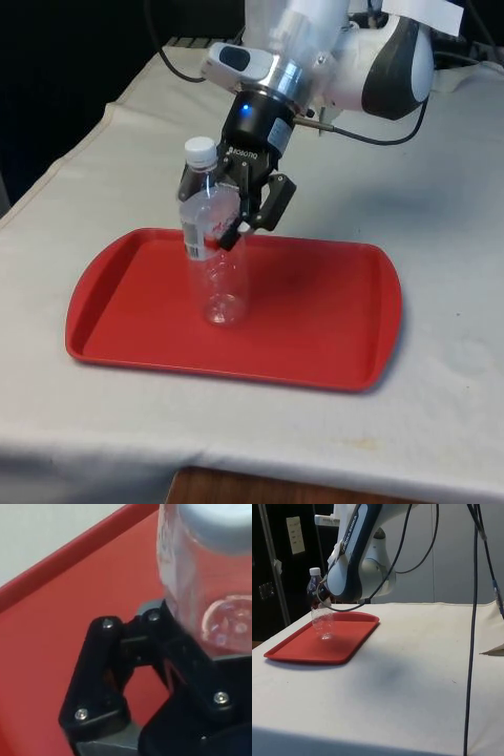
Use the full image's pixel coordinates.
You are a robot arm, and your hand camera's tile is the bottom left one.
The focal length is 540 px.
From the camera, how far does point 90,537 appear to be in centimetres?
37.4

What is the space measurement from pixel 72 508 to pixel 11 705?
14.6 centimetres

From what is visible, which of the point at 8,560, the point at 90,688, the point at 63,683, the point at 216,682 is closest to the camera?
the point at 216,682

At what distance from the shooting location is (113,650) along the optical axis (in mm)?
187

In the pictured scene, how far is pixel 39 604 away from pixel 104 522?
0.074 metres

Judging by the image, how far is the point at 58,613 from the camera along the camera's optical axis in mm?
383

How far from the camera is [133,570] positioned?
0.375m

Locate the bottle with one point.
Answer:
[238, 552]

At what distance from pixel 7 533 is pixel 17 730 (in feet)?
0.467

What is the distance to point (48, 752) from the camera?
1.211ft

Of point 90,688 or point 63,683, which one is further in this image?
point 63,683

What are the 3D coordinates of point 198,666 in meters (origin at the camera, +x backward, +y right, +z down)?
(-0.154, 0.021, 0.010)

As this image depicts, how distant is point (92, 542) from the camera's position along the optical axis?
37.8cm

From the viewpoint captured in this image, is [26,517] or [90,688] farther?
[26,517]

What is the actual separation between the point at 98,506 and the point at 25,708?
15.2 cm

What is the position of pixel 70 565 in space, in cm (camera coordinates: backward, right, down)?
(-38.5, -3.8, -4.5)

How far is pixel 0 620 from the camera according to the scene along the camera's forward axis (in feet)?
1.289

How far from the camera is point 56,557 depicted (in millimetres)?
378
